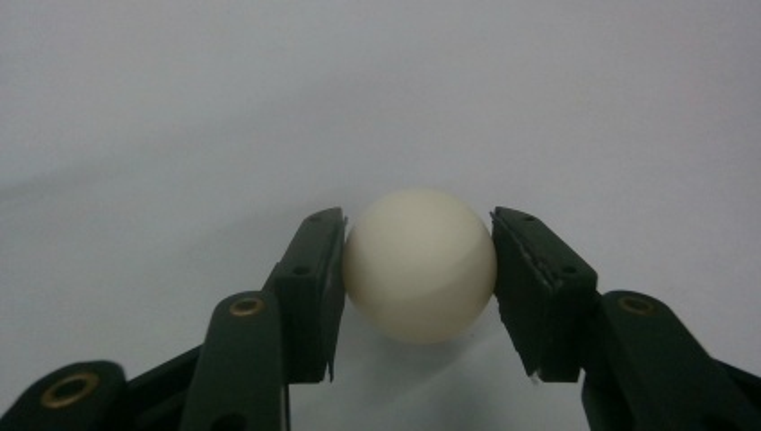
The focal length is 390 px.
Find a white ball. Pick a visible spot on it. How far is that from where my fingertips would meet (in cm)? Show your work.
Where the fingertips would meet: at (413, 241), depth: about 11.4 cm
White ball: at (419, 252), depth: about 8.5 cm
Forward = object depth - fingertip depth = 8.5 - 11.4 = -2.9 cm
Right of the fingertips: about -0.1 cm
Down from the fingertips: about 0.0 cm
Distance = sqrt(forward^2 + right^2 + down^2) = sqrt((-2.9)^2 + (-0.1)^2 + 0.0^2) = 2.9 cm
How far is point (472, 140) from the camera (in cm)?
16.6
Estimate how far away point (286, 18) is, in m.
0.187
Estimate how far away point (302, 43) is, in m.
0.181
